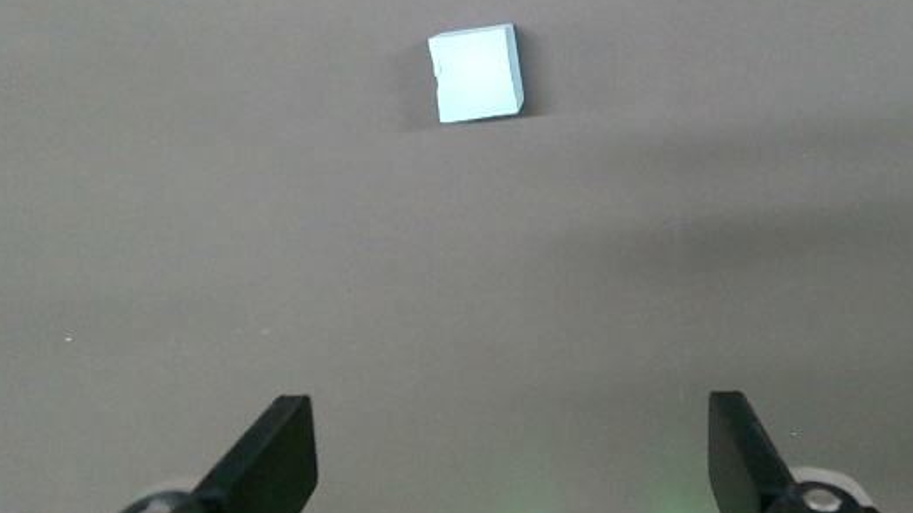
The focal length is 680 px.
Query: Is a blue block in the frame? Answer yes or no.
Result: yes
